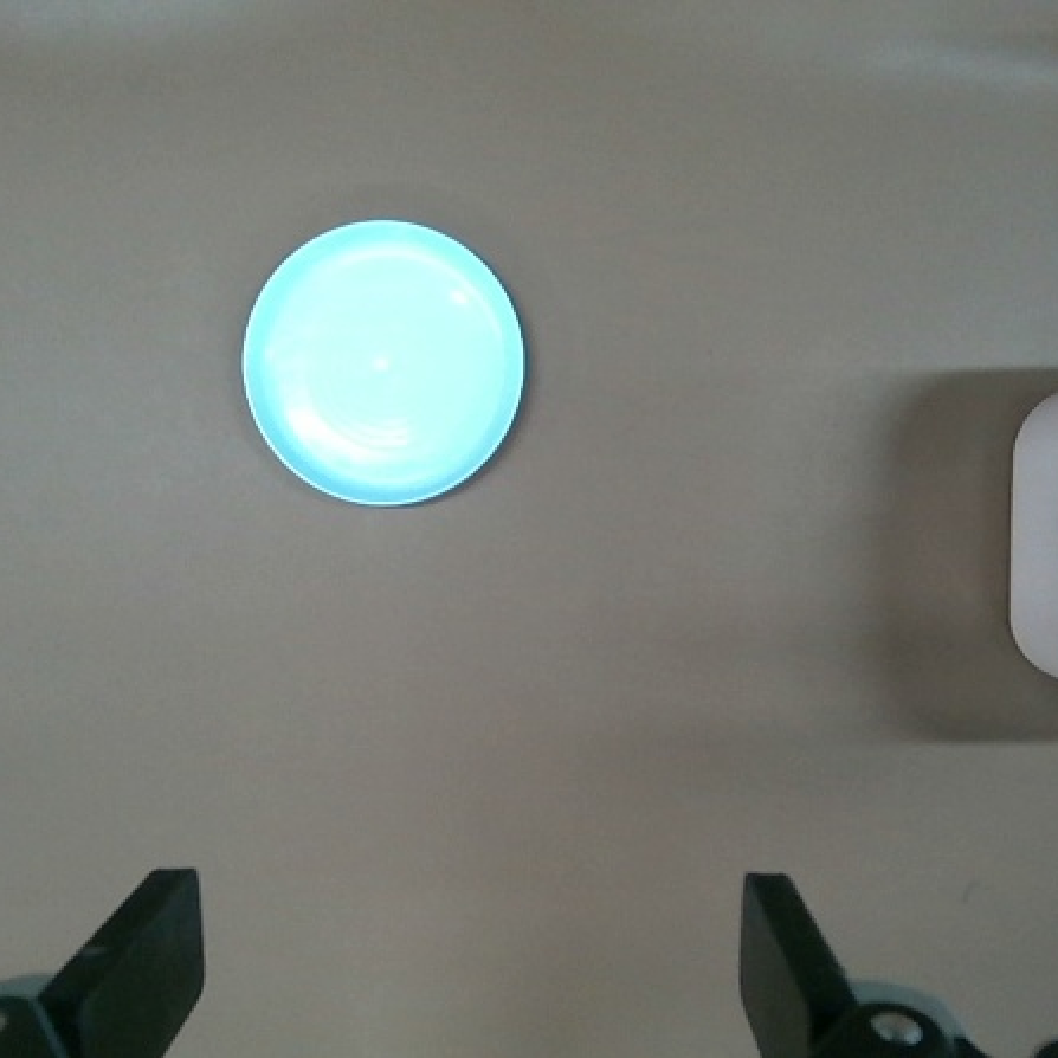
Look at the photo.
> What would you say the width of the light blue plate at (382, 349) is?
It measures about 0.184 m.
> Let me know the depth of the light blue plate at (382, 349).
Its depth is about 0.617 m.
